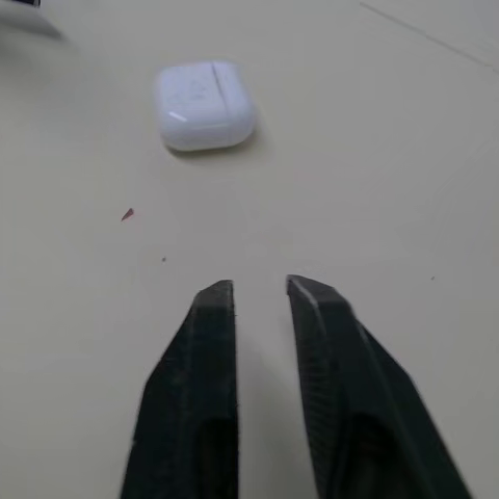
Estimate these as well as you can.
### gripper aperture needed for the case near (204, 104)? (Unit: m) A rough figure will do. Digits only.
0.04

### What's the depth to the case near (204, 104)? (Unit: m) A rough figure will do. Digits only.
0.18

